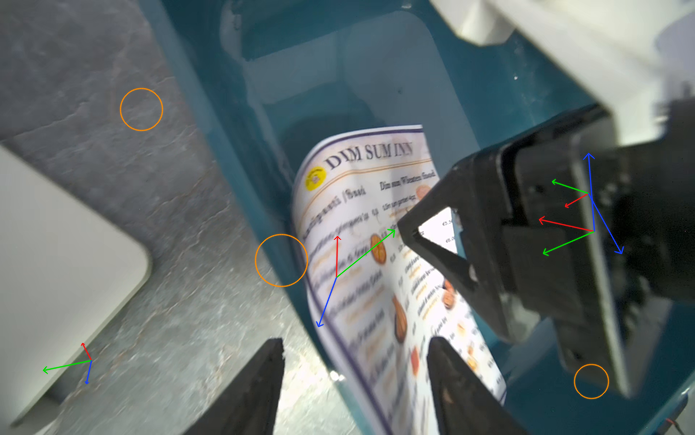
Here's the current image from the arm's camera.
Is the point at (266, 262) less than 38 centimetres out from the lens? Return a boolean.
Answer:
True
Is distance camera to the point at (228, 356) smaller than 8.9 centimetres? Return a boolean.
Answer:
False
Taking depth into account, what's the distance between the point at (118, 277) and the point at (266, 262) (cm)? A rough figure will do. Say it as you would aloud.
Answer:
Eight centimetres.
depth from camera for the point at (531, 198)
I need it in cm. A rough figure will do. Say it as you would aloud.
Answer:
Six centimetres.
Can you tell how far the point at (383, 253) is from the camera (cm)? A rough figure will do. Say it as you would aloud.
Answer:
Thirteen centimetres.
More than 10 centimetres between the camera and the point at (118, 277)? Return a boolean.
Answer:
True
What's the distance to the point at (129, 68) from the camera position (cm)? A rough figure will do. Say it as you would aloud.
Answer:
Sixteen centimetres.
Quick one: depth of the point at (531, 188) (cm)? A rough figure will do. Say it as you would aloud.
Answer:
Six centimetres.
